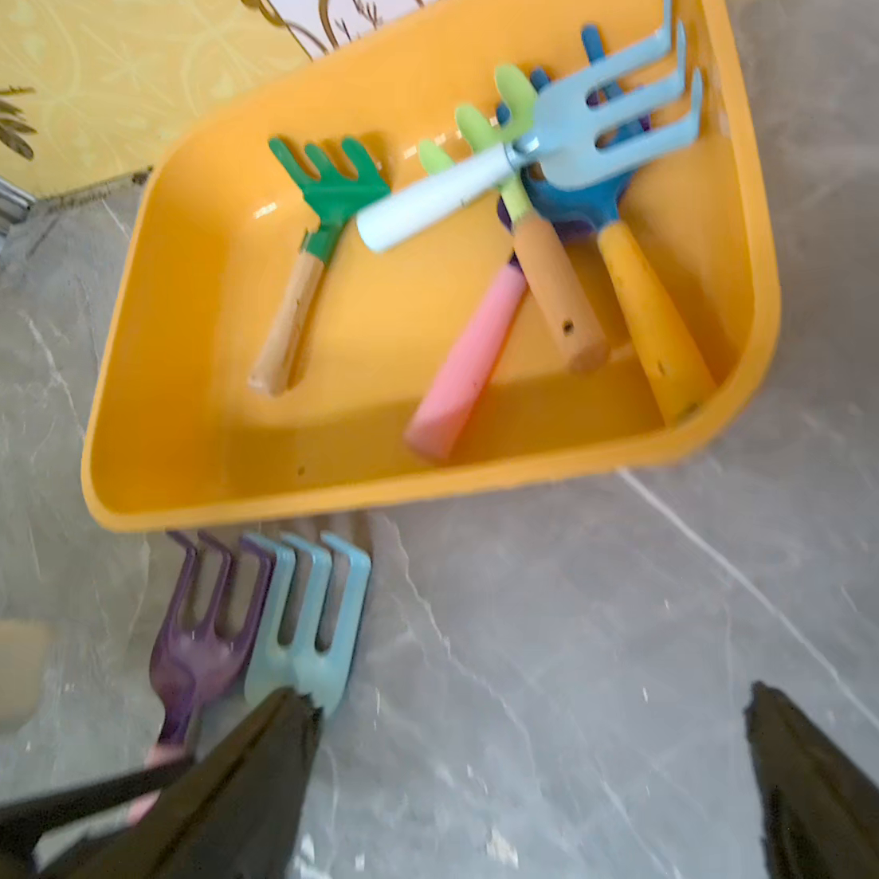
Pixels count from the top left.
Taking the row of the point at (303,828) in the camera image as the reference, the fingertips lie above it.
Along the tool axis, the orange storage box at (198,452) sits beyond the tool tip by 23.4 cm.
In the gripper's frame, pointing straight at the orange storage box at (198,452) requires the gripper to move down.
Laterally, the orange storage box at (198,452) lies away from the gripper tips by 20.4 cm to the left.
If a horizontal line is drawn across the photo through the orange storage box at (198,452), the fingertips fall below it.
